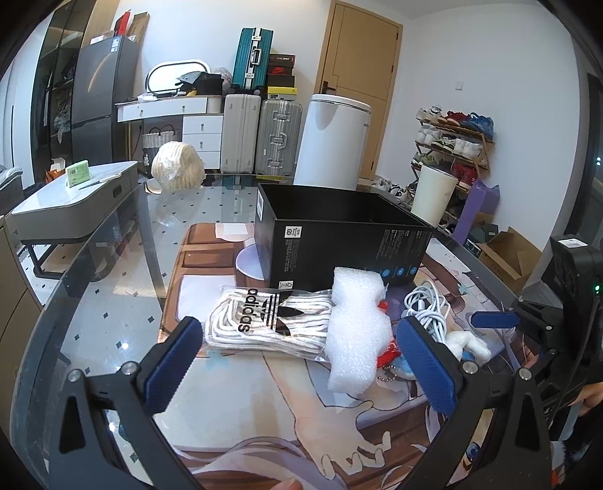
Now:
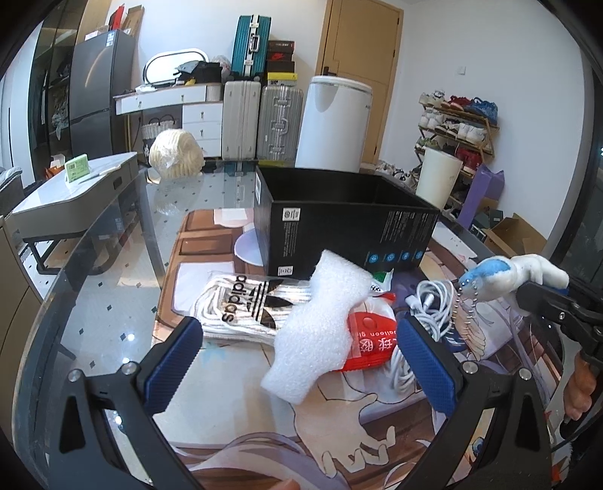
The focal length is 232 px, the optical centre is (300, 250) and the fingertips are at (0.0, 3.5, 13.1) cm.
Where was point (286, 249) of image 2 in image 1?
[288, 264]
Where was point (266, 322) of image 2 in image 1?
[280, 331]
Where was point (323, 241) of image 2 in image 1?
[322, 257]
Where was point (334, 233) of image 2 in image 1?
[333, 249]
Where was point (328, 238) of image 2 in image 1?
[327, 255]
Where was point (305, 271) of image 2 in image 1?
[307, 285]
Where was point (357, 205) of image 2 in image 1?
[355, 223]
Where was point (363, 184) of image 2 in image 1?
[360, 203]
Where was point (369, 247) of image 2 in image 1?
[366, 263]
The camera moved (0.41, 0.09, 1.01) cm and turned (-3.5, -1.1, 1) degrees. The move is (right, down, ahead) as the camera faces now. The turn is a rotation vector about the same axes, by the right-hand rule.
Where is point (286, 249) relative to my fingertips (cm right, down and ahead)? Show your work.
In image 1: (288, 264)
Lens distortion: small
With the camera's turn undone = (288, 264) rotated by (3.5, 1.1, -1) degrees = (293, 250)
Parallax in x = 293 − 286 = 7 px, too small to triangulate
Depth ≈ 17.4 cm
Right of the camera = (x − centre x) × depth / focal length = (286 − 300) × 17.4 / 232 = -1.0 cm
Down from the camera = (y − centre y) × depth / focal length = (249 − 250) × 17.4 / 232 = -0.1 cm
Offset = (right, down, depth) − fingertips = (-1.0, -0.1, 17.4) − (0.0, 3.5, 13.1) = (-1.0, -3.6, 4.3) cm
Between the fingers? no
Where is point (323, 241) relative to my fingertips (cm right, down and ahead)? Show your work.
In image 1: (322, 257)
Lens distortion: small
With the camera's turn undone = (322, 257) rotated by (3.5, 1.1, -1) degrees = (327, 242)
Parallax in x = 327 − 323 = 4 px, too small to triangulate
Depth ≈ 17.9 cm
Right of the camera = (x − centre x) × depth / focal length = (323 − 300) × 17.9 / 232 = 1.8 cm
Down from the camera = (y − centre y) × depth / focal length = (241 − 250) × 17.9 / 232 = -0.7 cm
Offset = (right, down, depth) − fingertips = (1.8, -0.7, 17.9) − (0.0, 3.5, 13.1) = (1.8, -4.2, 4.8) cm
Between the fingers? no
